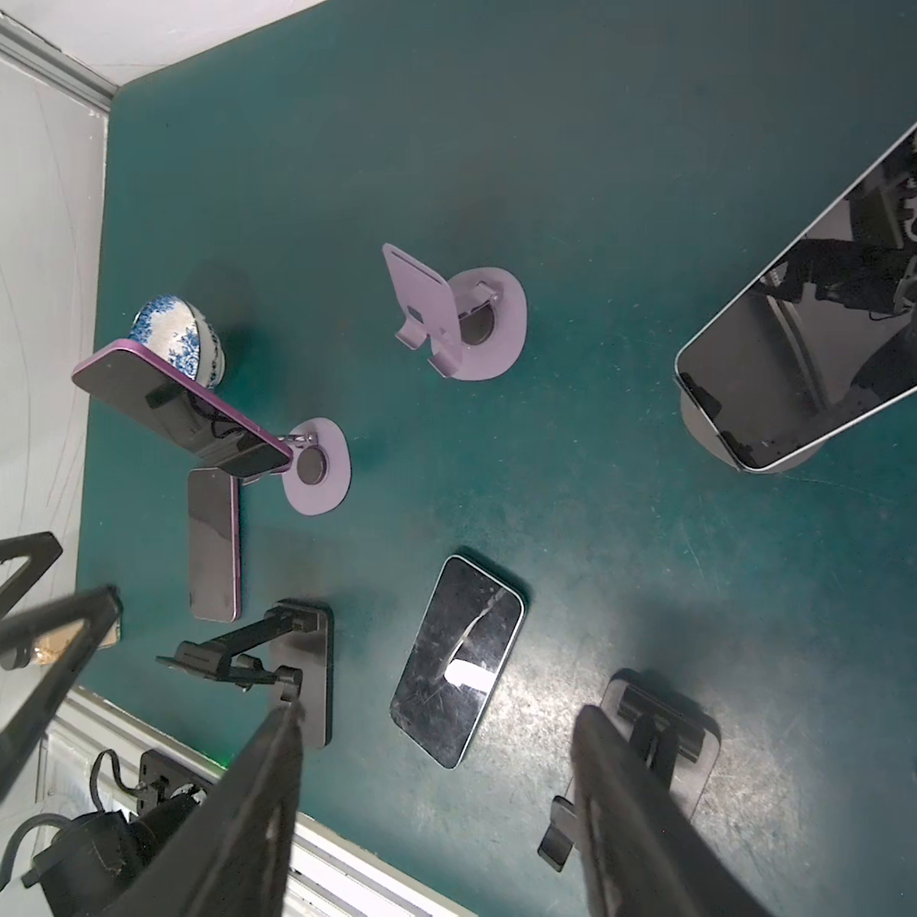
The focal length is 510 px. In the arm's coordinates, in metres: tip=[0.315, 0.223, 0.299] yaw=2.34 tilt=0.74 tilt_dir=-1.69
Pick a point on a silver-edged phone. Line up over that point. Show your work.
Silver-edged phone: at (899, 285)
Going straight down, the gripper lands at: (646, 565)
Offset right in the image ≈ 0.109 m
Offset up in the image ≈ 0.118 m
Image right, in the arm's axes = (cos(yaw), sin(yaw)) = (cos(2.34), sin(2.34)) = (-0.696, 0.718)
Image up, in the arm's axes = (-sin(yaw), cos(yaw)) = (-0.718, -0.696)
Move = offset right · image right + offset up · image up = 0.109 · (-0.696, 0.718) + 0.118 · (-0.718, -0.696) = (-0.161, -0.004) m
Goal = tip + move = (0.315, 0.223) + (-0.161, -0.004) = (0.154, 0.219) m
Length of the move = √((-0.161)² + (-0.004)²) = 0.161 m
Lined up before the move (within 0.02 m)? 0.161 ≥ 0.02, so no
